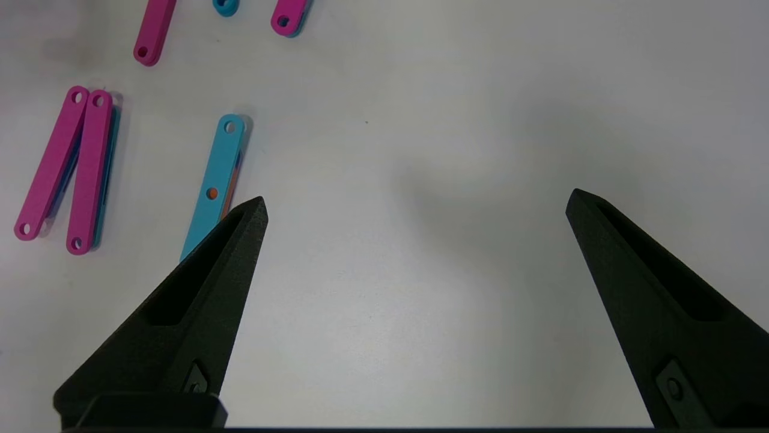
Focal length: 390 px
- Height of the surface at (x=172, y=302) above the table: 0.193 m
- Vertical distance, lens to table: 0.269 m
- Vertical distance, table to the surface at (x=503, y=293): 0.000 m
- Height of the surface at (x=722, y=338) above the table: 0.188 m
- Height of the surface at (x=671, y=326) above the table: 0.182 m
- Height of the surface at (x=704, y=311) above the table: 0.180 m
